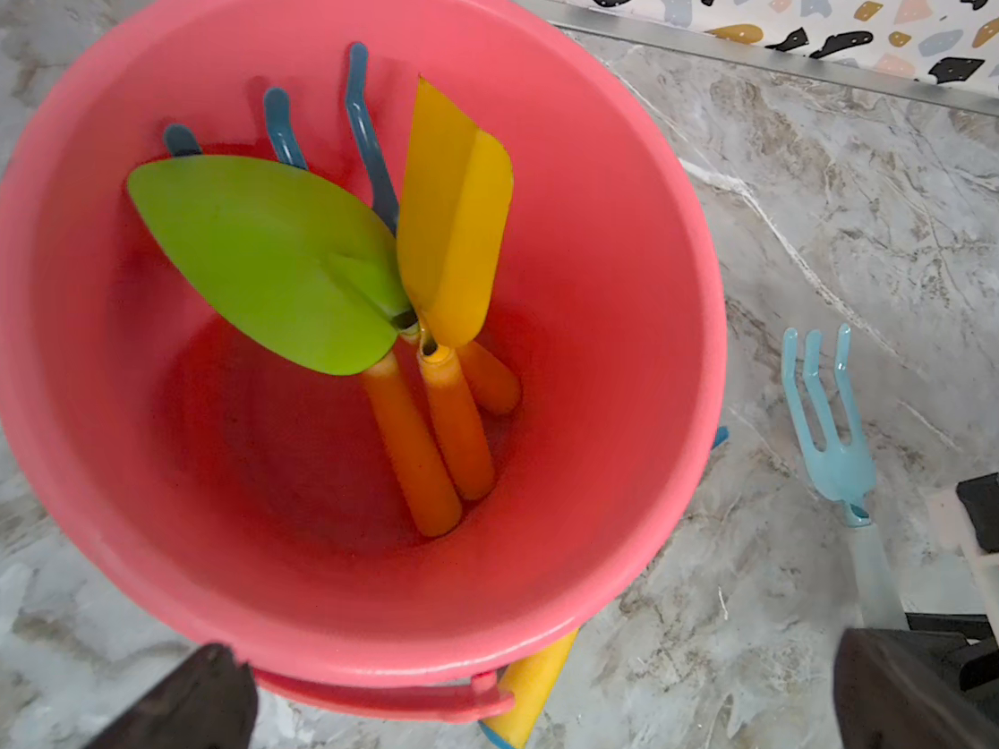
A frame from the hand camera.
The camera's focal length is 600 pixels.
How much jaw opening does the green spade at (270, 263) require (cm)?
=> 6.0 cm
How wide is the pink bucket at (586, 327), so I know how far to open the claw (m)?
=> 0.201 m
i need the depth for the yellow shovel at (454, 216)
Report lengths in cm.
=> 20.7 cm
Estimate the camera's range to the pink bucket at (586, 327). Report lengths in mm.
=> 280 mm
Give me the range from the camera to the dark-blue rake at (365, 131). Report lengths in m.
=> 0.238 m
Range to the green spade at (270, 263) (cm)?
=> 20.6 cm
